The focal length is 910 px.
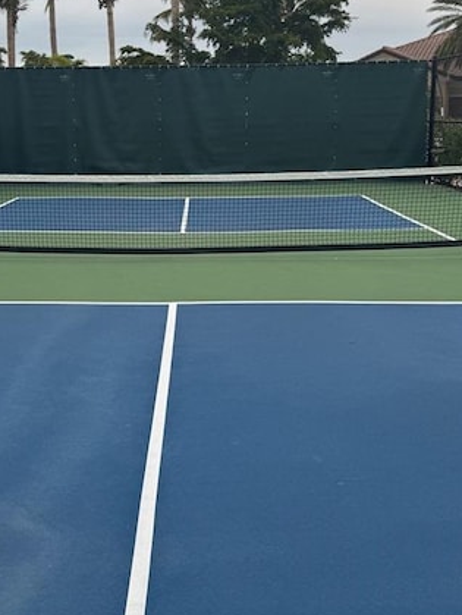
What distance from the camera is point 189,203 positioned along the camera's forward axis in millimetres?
16308

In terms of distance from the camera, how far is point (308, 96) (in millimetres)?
19751

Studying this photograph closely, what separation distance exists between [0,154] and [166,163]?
149 inches

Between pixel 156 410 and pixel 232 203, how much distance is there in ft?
36.1

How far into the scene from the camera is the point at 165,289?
8.85m

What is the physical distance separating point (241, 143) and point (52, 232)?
26.9ft

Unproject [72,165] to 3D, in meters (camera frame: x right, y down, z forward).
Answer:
(-3.57, -3.22, 20.10)

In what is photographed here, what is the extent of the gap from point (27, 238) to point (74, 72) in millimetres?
8798

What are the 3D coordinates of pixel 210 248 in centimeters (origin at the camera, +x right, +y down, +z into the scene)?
(-25, -70, 1059)

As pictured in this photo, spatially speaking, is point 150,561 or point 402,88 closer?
point 150,561

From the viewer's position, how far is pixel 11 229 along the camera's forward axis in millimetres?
12900

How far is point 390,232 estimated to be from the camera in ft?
41.9

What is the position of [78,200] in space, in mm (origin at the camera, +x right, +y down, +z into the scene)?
(-2934, -2068, 17165)

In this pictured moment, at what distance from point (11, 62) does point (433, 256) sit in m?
28.5

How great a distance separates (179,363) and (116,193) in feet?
41.0

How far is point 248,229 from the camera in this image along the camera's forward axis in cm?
1295

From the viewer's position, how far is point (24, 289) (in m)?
8.77

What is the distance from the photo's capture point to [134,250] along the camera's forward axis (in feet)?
33.8

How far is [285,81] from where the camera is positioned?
19696 mm
